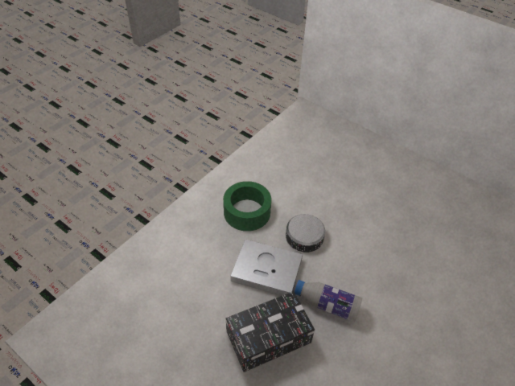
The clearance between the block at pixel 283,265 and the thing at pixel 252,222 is 3.6 centimetres.
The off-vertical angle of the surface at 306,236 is 90°.
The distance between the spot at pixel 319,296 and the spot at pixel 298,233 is 15.8 centimetres.
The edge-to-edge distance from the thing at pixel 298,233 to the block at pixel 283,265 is 1.7 centimetres.
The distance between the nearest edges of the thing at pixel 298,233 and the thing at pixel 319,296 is 8.4 centimetres.
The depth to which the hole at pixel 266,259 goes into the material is 0.5 centimetres.
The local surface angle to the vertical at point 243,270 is 90°.
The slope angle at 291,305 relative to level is 0°.
